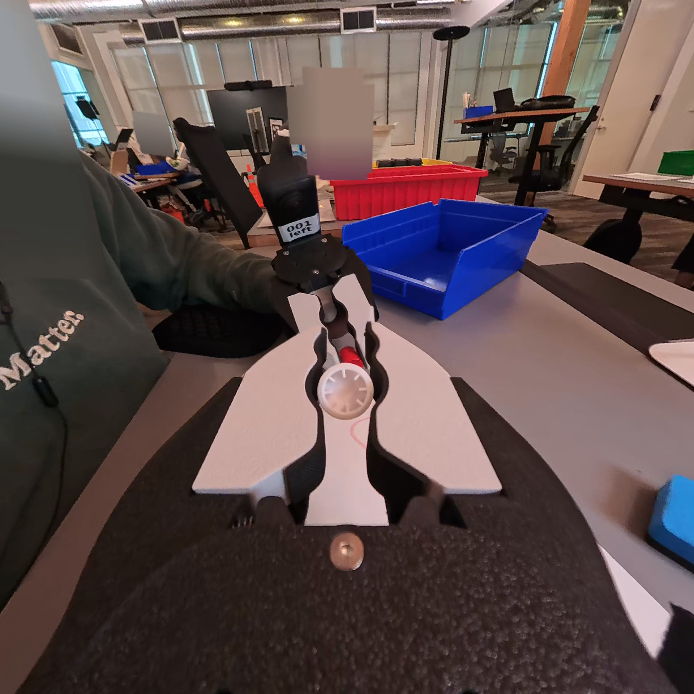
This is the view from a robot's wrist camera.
measured depth of the point at (605, 582) (cm) = 4.9
viewer distance to the point at (309, 470) (cm) = 7.1
measured depth of the point at (639, 427) (cm) = 25.3
the point at (642, 43) depth estimate (cm) = 358.0
3D dist the point at (605, 582) to the point at (639, 427) (cm) = 29.5
the point at (608, 110) depth (from camera) (cm) = 402.9
the point at (693, 609) depth from viewpoint (cm) = 15.7
3D distance between the point at (608, 110) and the point at (309, 470) (cm) = 630.8
